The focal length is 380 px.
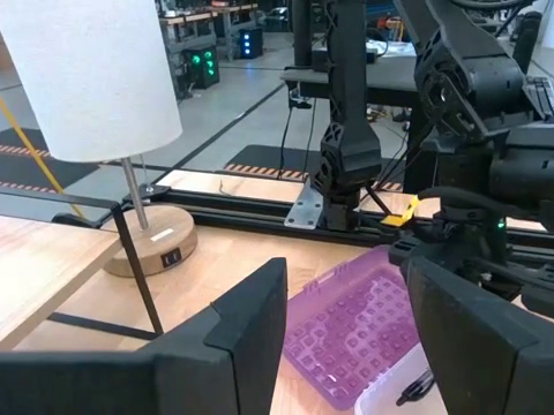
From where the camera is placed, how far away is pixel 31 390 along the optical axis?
0.04 meters

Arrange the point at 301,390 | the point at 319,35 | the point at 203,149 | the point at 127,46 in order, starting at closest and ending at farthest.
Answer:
the point at 301,390, the point at 127,46, the point at 319,35, the point at 203,149

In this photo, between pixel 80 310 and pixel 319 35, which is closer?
pixel 80 310

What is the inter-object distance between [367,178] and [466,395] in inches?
18.47

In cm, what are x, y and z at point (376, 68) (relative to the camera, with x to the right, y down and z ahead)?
(27.1, -37.7, 98.9)

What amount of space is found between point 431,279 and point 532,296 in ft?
0.82

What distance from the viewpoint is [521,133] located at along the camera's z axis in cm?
25.4

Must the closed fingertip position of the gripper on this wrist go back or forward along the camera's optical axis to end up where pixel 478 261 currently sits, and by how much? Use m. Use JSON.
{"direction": "forward", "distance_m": 0.187}

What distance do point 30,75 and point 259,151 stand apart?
255.8 cm

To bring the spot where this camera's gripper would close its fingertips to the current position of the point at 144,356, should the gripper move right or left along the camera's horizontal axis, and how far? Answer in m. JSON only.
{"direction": "left", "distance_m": 0.034}

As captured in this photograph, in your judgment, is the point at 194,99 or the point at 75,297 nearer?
the point at 75,297

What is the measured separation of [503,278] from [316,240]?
0.31 metres

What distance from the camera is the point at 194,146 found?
10.051 feet

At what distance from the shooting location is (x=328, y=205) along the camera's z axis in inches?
22.09

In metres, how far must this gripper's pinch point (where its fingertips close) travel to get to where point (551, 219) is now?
0.21

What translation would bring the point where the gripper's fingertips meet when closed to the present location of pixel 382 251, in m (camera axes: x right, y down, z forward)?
(0.125, 0.042, 0.398)

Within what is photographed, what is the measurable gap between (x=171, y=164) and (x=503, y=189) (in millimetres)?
2770

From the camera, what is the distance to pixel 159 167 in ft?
9.22

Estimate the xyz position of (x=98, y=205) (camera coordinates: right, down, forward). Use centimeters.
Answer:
(-15.4, -0.2, 34.3)

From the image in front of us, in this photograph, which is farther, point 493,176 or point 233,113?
point 233,113

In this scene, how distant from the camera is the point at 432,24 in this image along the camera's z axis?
299 millimetres

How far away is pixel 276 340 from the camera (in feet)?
0.30

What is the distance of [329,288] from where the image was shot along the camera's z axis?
1.495 ft

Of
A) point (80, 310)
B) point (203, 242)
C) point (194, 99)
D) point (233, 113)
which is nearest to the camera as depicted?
point (80, 310)

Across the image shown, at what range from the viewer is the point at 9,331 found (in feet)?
0.87

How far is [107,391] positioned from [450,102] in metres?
0.30

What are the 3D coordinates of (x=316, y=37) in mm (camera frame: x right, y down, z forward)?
(105, -442, 965)
